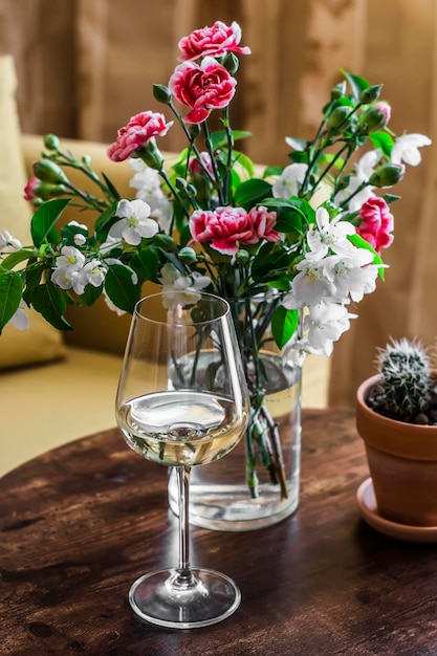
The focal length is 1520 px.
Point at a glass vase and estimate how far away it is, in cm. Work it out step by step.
Location: (263, 443)
Edge pixels: (238, 529), (276, 301)
Size in the image = √((276 - 238)² + (529 - 301)²) = 231 px
Actual size ≈ 17.4 cm
Depth = focal length × actual size / size in the image = 1520 × 17.4 / 231 = 114.5 cm
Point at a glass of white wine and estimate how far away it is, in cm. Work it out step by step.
Location: (182, 434)
Edge pixels: (179, 292), (186, 626)
Size in the image = √((186 - 179)² + (626 - 292)²) = 334 px
Actual size ≈ 22.0 cm
Depth = focal length × actual size / size in the image = 1520 × 22.0 / 334 = 100.1 cm
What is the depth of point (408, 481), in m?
1.110
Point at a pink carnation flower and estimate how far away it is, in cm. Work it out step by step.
Location: (233, 227)
Edge pixels: (190, 230), (275, 223)
Size in the image = √((275 - 190)² + (230 - 223)²) = 85 px
Actual size ≈ 5.8 cm
Depth = focal length × actual size / size in the image = 1520 × 5.8 / 85 = 103.7 cm
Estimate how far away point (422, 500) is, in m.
1.114
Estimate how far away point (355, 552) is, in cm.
110.2
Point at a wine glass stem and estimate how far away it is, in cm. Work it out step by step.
Location: (183, 526)
Edge pixels: (182, 466), (184, 586)
Size in the image = √((184 - 182)² + (586 - 466)²) = 120 px
Actual size ≈ 8.2 cm
Depth = focal length × actual size / size in the image = 1520 × 8.2 / 120 = 103.9 cm
